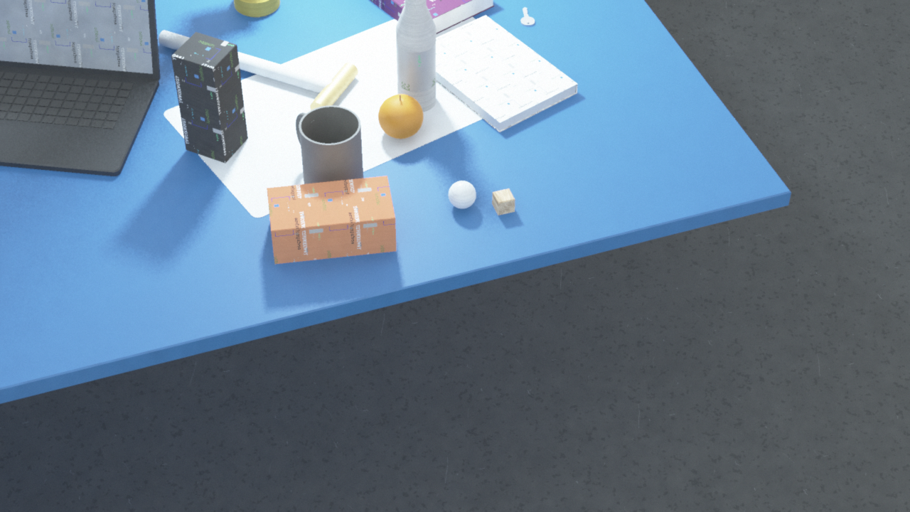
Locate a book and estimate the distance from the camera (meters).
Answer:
(498, 74), 2.357 meters

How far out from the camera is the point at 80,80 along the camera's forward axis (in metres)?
2.353

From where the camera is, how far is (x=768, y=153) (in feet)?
11.010

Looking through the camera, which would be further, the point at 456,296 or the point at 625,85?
the point at 456,296

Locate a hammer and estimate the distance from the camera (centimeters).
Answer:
(284, 72), 235.1 centimeters

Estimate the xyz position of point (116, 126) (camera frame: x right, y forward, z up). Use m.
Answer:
(-0.511, 2.275, 0.196)

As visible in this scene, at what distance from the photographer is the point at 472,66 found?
2371 mm

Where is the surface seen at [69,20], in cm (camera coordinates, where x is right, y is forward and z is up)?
(-59.4, 232.4, 36.2)

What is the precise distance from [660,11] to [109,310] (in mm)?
2089

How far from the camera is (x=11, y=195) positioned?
2181 millimetres

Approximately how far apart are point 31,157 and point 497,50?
2.416ft

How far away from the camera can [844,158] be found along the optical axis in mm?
3345

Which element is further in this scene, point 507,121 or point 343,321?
point 343,321

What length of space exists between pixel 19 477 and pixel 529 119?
1154mm

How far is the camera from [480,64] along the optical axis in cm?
237.5

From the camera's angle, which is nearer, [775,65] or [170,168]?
[170,168]

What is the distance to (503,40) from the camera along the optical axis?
95.26 inches

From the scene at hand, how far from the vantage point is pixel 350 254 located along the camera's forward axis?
2092 mm

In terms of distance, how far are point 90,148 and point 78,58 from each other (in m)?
0.196
